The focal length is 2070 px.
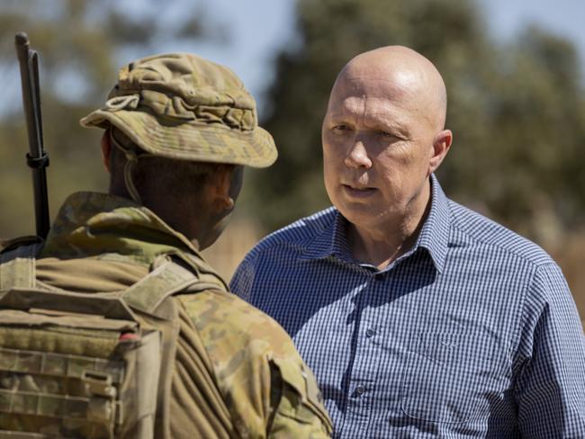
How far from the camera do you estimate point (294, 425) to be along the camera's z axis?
508 cm

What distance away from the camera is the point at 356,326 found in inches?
297

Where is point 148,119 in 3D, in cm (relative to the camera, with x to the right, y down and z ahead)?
(-37, -26, 528)

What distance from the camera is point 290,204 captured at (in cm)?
6028

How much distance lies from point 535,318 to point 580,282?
53.4 feet

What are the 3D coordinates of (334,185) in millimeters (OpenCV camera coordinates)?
(159, -128, 7863)

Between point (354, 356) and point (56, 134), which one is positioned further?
point (56, 134)

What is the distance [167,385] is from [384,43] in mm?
56980

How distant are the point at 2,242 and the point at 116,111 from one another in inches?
23.2

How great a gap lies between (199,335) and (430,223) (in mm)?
2779

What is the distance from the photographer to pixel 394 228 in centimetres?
795

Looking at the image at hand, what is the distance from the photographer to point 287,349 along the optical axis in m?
5.16

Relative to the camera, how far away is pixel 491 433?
23.8ft

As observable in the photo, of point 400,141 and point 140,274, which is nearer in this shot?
point 140,274

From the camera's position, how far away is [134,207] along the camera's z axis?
17.2 feet

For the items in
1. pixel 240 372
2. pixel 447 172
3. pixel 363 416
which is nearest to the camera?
pixel 240 372

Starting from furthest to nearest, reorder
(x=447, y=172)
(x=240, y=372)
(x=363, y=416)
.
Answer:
(x=447, y=172), (x=363, y=416), (x=240, y=372)

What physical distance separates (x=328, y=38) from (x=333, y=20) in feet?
1.82

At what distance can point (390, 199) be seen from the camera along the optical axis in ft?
25.5

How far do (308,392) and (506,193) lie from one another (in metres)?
63.0

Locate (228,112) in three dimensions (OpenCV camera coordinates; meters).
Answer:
(-0.17, -0.28, 5.43)

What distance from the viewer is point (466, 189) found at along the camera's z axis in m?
63.1
